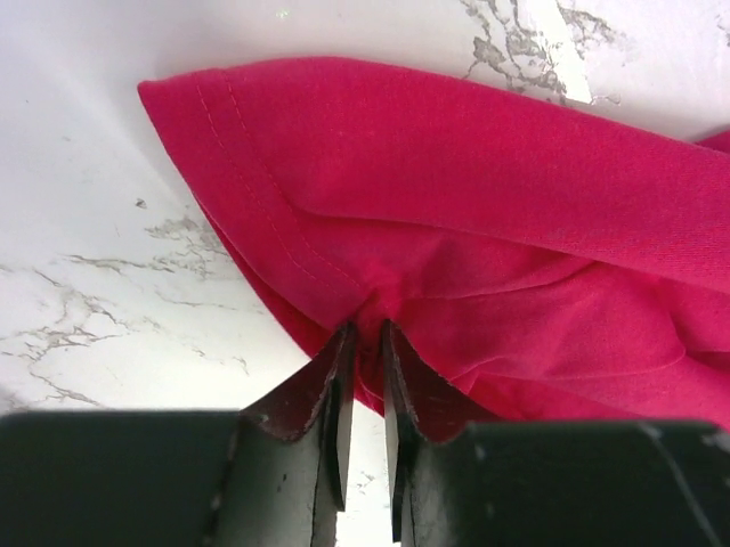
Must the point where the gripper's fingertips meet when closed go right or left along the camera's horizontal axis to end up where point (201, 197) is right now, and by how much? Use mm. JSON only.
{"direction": "left", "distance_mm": 46}

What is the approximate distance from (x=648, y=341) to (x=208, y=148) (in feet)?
0.48

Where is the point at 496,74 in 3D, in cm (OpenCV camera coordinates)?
(3.3, -5.3, 11.6)

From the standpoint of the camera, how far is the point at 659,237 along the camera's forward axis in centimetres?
11.7

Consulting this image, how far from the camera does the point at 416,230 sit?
5.27 inches

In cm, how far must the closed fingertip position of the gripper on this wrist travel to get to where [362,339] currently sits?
0.3

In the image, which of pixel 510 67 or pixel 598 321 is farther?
pixel 598 321

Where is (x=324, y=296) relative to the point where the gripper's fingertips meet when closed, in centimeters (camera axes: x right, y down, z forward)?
(-1.4, -1.2, -0.4)

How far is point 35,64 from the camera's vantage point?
0.11m

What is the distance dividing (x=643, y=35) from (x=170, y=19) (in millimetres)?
117

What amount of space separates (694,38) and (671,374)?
103 mm

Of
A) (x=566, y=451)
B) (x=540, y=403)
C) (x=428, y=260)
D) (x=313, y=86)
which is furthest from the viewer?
(x=540, y=403)

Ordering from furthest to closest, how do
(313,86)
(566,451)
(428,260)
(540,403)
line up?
1. (540,403)
2. (428,260)
3. (313,86)
4. (566,451)

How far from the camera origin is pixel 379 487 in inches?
8.95

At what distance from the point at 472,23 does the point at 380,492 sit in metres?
0.21

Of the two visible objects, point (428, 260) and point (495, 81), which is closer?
point (495, 81)

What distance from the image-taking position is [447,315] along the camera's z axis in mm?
145

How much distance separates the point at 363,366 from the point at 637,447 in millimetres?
122

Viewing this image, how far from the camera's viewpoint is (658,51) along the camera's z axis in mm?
115

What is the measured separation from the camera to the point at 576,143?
0.369 feet

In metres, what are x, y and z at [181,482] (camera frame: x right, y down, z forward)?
(-0.013, 0.014, 0.031)

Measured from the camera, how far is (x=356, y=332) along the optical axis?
0.14m

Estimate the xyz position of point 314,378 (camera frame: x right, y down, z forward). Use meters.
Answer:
(-0.012, 0.022, 0.094)

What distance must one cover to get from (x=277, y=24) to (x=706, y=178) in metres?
0.12

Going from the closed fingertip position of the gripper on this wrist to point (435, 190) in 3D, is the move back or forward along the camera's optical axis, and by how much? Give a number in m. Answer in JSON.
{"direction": "back", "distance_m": 0.031}

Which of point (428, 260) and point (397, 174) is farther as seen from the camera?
point (428, 260)

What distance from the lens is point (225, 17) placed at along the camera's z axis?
106mm
